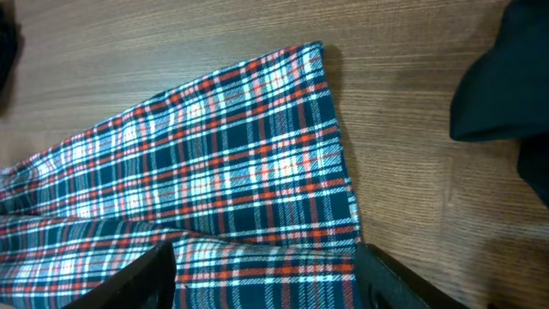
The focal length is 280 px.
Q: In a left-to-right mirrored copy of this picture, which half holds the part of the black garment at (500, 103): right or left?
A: Left
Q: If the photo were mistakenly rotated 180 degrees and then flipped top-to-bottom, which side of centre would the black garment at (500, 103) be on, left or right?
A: Left
